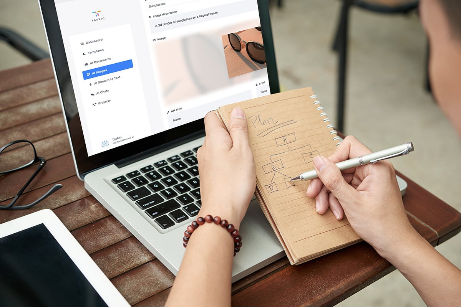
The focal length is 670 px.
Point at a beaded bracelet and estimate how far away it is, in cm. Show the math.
Pixel: (217, 222)
Endpoints: (187, 226), (241, 236)
Size in the image = √((241 − 187)² + (236 − 226)²) = 55 px
Actual size ≈ 5.8 cm
Depth = focal length × actual size ÷ size in the image = 670 × 5.8 ÷ 55 = 70.7 cm
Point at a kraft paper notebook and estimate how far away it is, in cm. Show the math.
Pixel: (286, 160)
Endpoints: (272, 94), (314, 257)
Size in the image = √((314 − 272)² + (257 − 94)²) = 168 px
Actual size ≈ 19.6 cm
Depth = focal length × actual size ÷ size in the image = 670 × 19.6 ÷ 168 = 78.2 cm
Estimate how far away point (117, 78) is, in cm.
82.9
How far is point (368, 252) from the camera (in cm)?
77.4
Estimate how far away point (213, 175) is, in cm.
74.5
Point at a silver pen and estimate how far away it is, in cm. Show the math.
Pixel: (363, 160)
Endpoints: (289, 180), (412, 146)
Size in the image = √((412 − 289)² + (180 − 146)²) = 128 px
Actual size ≈ 14.5 cm
Depth = focal length × actual size ÷ size in the image = 670 × 14.5 ÷ 128 = 75.9 cm
